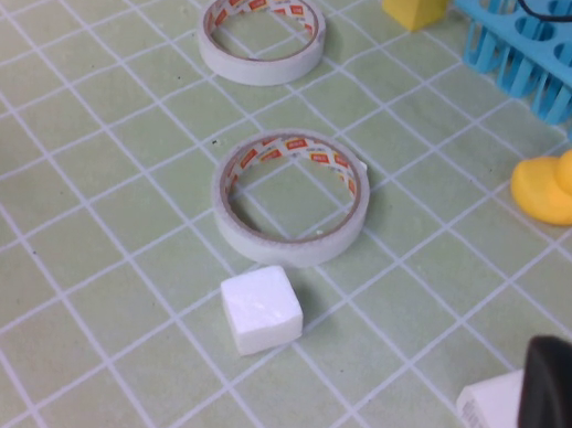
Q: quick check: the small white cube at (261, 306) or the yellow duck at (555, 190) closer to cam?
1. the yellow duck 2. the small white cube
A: 2.
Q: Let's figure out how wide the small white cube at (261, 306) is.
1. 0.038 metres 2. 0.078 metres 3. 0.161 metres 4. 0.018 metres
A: 1.
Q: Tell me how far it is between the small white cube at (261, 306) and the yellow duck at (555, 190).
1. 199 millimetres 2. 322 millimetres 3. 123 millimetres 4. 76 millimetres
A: 1.
